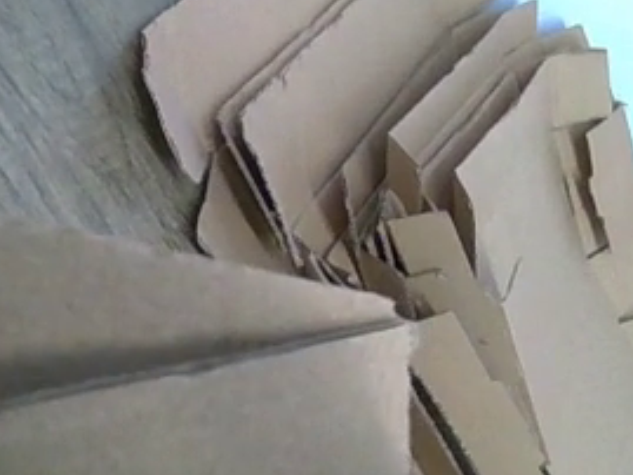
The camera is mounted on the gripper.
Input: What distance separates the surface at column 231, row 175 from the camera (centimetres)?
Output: 39.0
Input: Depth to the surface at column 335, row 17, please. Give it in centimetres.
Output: 48.8
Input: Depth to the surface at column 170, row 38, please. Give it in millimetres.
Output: 382
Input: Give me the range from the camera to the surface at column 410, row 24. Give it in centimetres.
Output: 55.5
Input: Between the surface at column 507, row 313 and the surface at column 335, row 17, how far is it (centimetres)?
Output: 18.1
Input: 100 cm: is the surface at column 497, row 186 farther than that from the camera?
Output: No.
